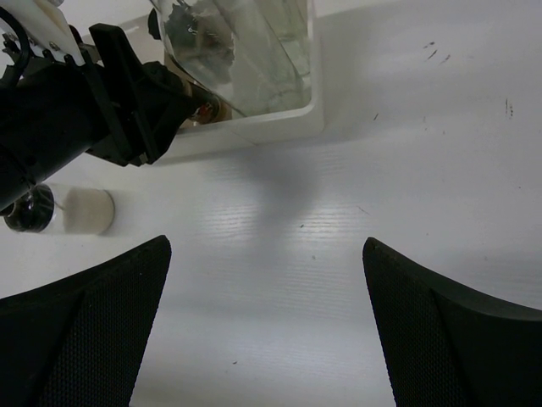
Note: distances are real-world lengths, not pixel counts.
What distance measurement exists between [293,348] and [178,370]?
0.155m

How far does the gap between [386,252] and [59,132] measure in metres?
0.204

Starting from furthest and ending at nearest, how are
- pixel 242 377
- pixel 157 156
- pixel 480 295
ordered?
pixel 242 377 > pixel 157 156 > pixel 480 295

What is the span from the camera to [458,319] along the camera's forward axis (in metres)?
0.070

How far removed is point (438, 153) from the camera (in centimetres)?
32.0

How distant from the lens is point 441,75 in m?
0.325

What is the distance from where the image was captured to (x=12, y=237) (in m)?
0.540

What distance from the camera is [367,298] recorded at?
331 mm

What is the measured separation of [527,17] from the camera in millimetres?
303

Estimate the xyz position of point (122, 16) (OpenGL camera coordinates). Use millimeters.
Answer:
(-235, 277, -494)

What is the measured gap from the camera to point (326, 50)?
0.372 meters

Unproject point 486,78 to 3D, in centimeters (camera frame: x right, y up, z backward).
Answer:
(19.7, 11.6, -31.1)

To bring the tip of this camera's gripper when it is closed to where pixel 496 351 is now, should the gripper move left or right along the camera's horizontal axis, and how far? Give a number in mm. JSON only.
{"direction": "right", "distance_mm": 44}

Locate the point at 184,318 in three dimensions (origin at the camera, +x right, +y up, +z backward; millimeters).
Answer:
(-116, -144, -406)

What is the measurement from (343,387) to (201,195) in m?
0.265

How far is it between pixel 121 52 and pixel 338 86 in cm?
22.7

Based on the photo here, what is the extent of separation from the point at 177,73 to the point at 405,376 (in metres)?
0.314

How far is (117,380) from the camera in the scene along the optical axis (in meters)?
0.101

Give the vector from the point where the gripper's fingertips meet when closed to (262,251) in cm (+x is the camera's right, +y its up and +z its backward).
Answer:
(-1.3, -3.8, -22.8)

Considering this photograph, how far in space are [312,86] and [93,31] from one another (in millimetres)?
161

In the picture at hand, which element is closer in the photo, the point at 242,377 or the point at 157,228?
the point at 242,377

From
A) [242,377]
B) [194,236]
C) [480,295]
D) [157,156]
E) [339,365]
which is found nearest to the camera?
[480,295]

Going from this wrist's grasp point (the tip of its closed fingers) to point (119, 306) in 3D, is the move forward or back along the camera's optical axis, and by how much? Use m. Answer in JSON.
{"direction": "back", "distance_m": 0.047}

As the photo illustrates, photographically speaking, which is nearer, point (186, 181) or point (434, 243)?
point (434, 243)

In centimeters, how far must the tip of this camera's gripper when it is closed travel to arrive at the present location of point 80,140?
15.6

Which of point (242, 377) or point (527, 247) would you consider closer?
point (527, 247)

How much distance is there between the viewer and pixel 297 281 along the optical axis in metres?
0.358
